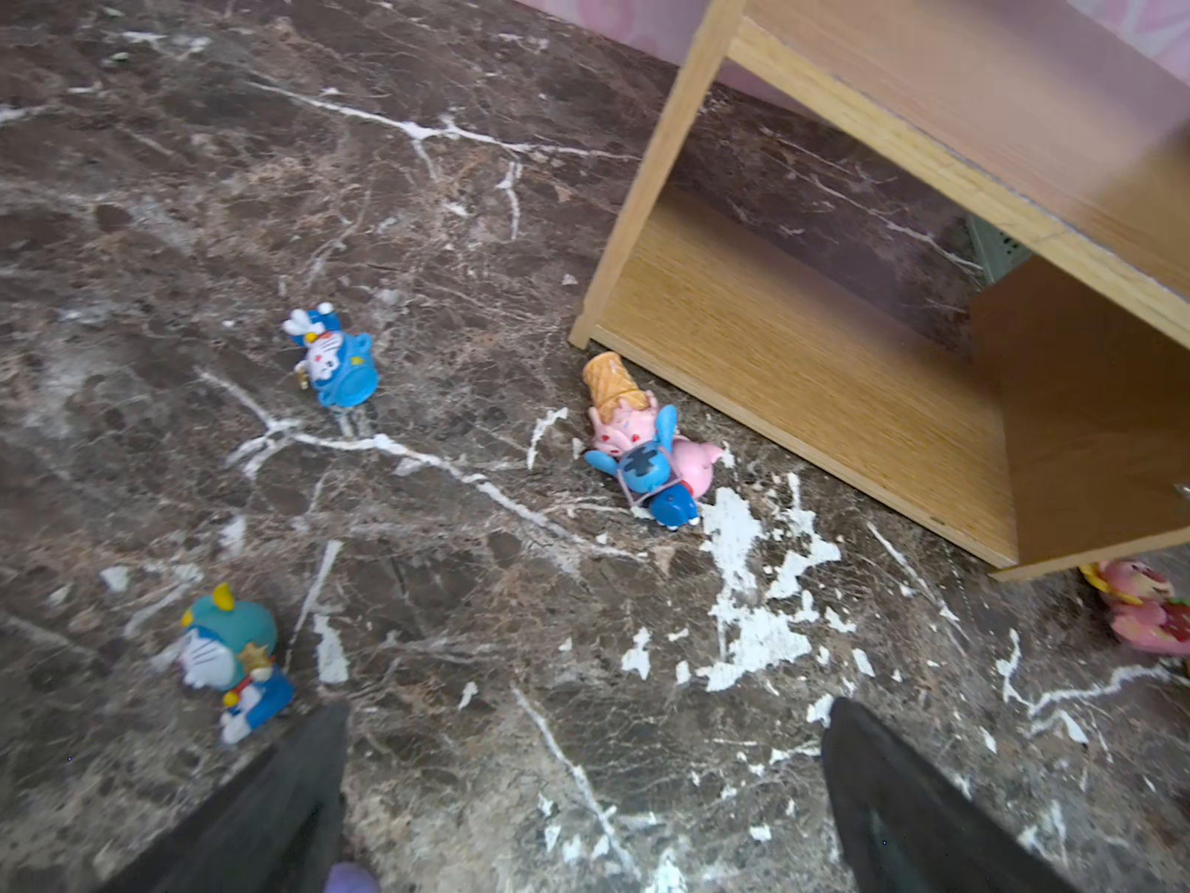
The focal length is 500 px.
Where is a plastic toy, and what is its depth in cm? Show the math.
Pixel: (229, 640)
Opposite edges: (197, 602), (272, 716)
Size in the image = √((272 - 197)² + (716 - 602)²) = 136 px
True size ≈ 4.7 cm
Depth = focal length × true size / size in the image = 500 × 4.7 / 136 = 17.3 cm
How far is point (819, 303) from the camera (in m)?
0.361
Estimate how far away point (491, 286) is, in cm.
30.6
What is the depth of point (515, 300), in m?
0.306
